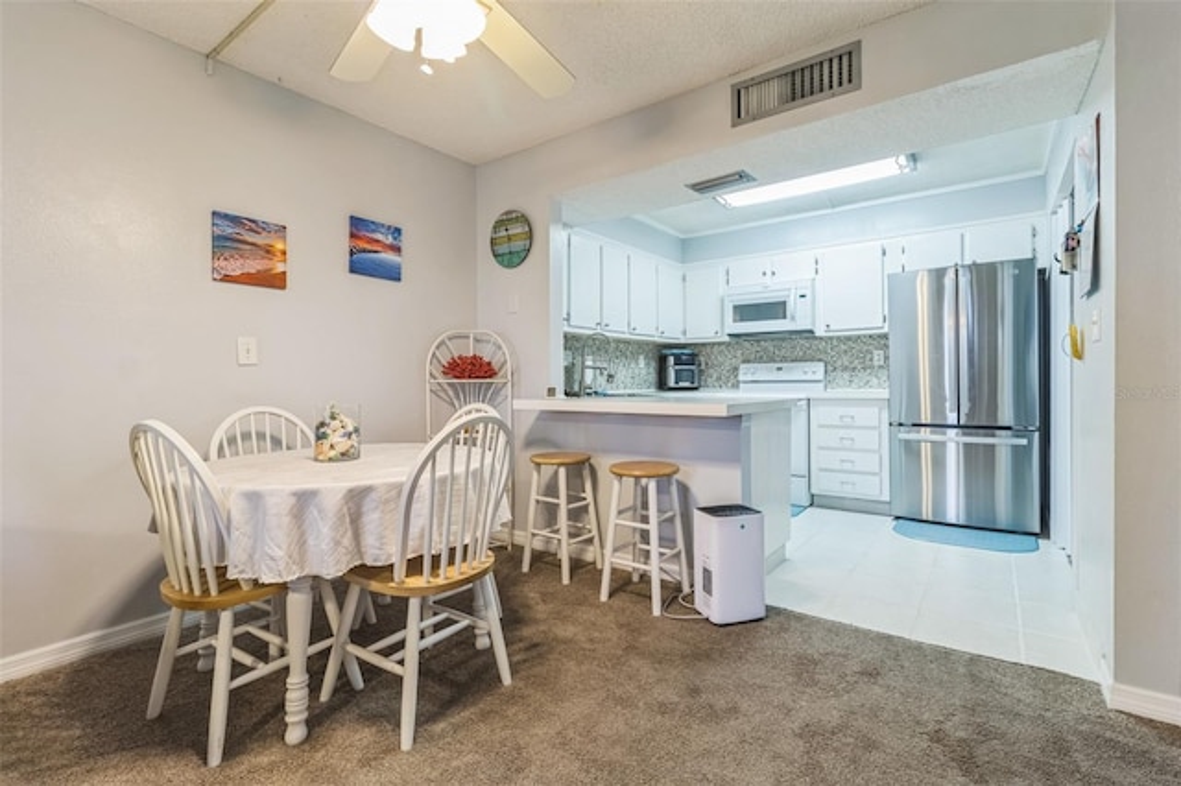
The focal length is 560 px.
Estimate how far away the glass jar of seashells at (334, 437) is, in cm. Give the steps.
Edges: (334, 405), (334, 461)
Physical size ≈ 19.9 cm
Size in the image = 461 - 405 = 56 px
Distance from the camera = focal length * physical size / size in the image = 560 * 19.9 / 56 = 199.0 cm
